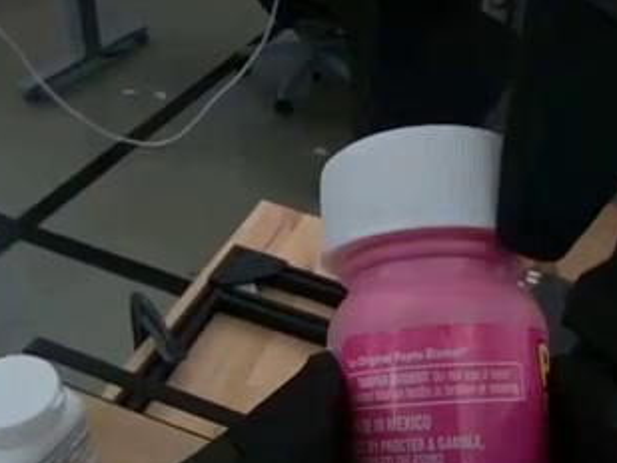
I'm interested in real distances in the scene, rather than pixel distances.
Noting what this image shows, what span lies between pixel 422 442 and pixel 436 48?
0.102 metres

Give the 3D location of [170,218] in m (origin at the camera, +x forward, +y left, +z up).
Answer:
(2.171, 0.435, 0.038)

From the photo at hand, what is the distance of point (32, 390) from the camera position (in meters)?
0.289

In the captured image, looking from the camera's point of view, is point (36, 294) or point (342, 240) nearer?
point (342, 240)

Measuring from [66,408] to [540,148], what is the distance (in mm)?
269

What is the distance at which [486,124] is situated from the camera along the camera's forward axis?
6.23 inches

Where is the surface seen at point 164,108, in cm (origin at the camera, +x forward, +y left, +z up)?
(273.2, 56.3, 48.6)

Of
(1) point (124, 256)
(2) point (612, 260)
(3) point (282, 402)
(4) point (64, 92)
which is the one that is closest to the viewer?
(3) point (282, 402)

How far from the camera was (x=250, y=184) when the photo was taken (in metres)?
2.360

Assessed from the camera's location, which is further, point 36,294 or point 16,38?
point 16,38

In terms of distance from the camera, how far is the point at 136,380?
55.3 centimetres

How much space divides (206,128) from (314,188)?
1.796 ft

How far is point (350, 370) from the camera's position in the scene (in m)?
0.095

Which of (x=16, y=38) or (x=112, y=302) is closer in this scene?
(x=112, y=302)

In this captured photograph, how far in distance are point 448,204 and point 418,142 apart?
0.011 meters

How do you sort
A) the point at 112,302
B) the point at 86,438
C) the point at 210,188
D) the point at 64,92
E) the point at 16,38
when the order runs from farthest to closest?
the point at 16,38 → the point at 64,92 → the point at 210,188 → the point at 112,302 → the point at 86,438

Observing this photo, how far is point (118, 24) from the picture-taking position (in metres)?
3.315

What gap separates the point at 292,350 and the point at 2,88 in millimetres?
2488

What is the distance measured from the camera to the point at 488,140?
101 mm

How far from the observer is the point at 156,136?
2560 millimetres

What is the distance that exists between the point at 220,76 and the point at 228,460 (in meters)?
3.045

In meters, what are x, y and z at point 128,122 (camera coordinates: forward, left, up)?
(2.621, 0.675, 0.410)

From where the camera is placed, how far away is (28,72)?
2.843 m
